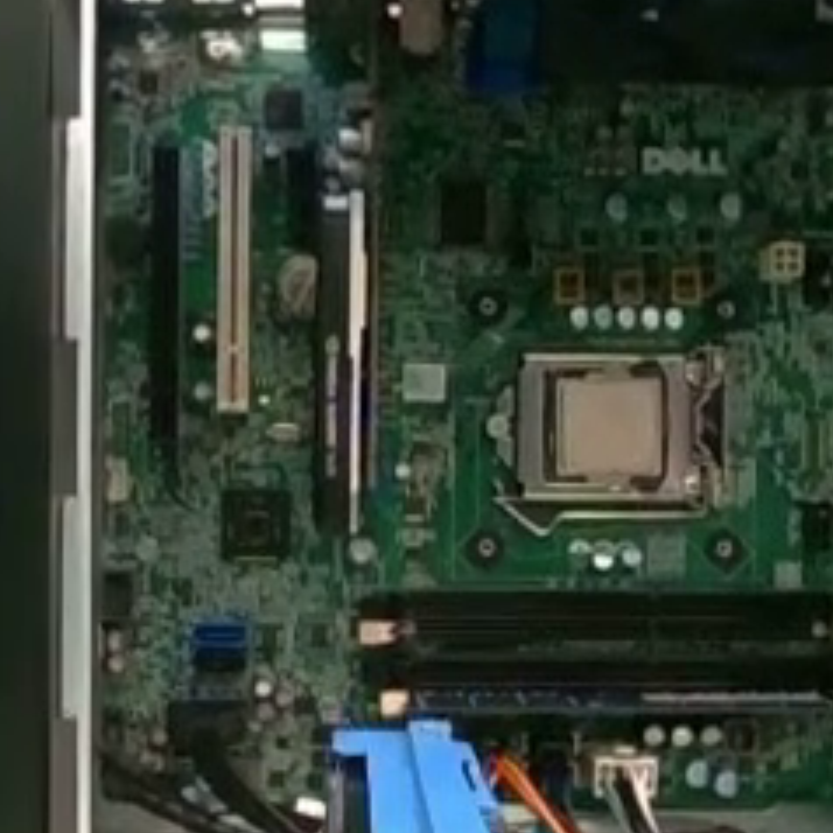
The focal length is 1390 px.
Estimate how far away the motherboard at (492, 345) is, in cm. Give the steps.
Actual size ≈ 19.9 cm
Edge pixels: (483, 742), (499, 94)
Apparent size = √((499 - 483)² + (742 - 94)²) = 648 px
Distance from the camera = focal length · actual size / apparent size = 1390 · 19.9 / 648 = 42.7 cm
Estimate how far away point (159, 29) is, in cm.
42.6
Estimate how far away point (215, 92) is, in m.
0.427
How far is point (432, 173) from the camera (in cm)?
42.9
